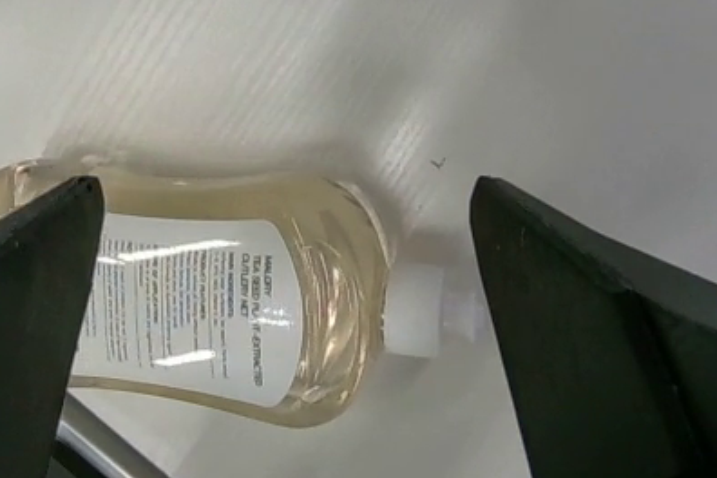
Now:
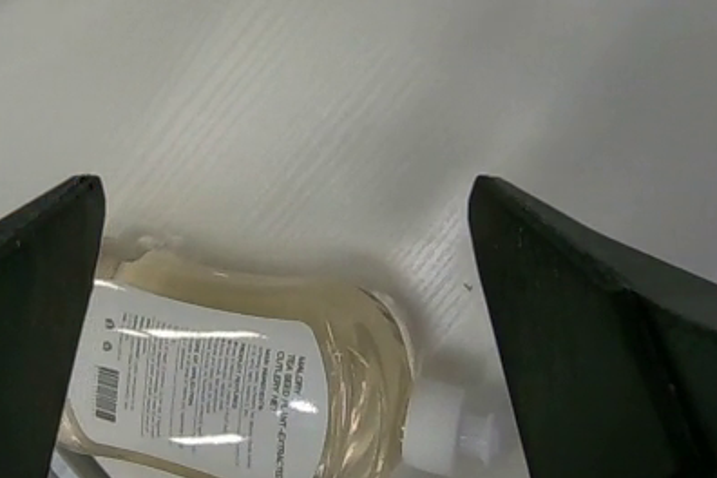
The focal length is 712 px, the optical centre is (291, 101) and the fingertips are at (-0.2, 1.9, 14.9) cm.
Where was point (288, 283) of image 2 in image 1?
[248, 182]
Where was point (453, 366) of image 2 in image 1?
[429, 246]
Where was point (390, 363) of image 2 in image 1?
[362, 250]
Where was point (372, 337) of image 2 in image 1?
[340, 226]
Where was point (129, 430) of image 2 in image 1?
[95, 356]
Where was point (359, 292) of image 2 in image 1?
[323, 182]
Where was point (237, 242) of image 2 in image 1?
[188, 145]
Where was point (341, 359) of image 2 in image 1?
[310, 252]
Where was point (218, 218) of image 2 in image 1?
[165, 125]
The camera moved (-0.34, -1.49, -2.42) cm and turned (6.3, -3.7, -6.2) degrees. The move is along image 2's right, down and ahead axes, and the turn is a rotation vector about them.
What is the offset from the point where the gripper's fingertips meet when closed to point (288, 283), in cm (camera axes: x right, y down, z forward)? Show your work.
In image 1: (248, 182)
Lens distortion: small
Corrected for the turn = (248, 182) rotated by (-6.3, 3.7, 6.2) degrees = (281, 259)
Parallax in y = 259 − 283 = -24 px
Pixels from centre = 259 − 101 = 158 px
Depth = (focal length × move down − pixels from centre × move ahead) / parallax = (712 × (-1.49) − 158 × (-2.42)) / (-24) = (-1060.88 − (-382.36)) / (-24) = -678.52 / (-24) = 28.3 cm
Right of the camera = (x − centre x) × depth / focal length = (288 − 291) × 28.3 / 712 = -0.1 cm
Down from the camera = (y − centre y) × depth / focal length = (283 − 101) × 28.3 / 712 = 7.2 cm
From the fingertips = (right, down, depth) − fingertips = (-0.1, 7.2, 28.3) − (-0.2, 1.9, 14.9) = (0.1, 5.3, 13.4) cm
Would closing now pinch that exact spot? no
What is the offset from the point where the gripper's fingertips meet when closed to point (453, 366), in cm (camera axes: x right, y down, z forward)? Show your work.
In image 1: (429, 246)
Lens distortion: small, but the point shifts too little to triangulate reliably
Depth ≈ 28.4 cm
Right of the camera = (x − centre x) × depth / focal length = (453 − 291) × 28.4 / 712 = 6.5 cm
Down from the camera = (y − centre y) × depth / focal length = (366 − 101) × 28.4 / 712 = 10.6 cm
From the fingertips = (right, down, depth) − fingertips = (6.5, 10.6, 28.4) − (-0.2, 1.9, 14.9) = (6.7, 8.7, 13.5) cm
Would closing now pinch that exact spot? no
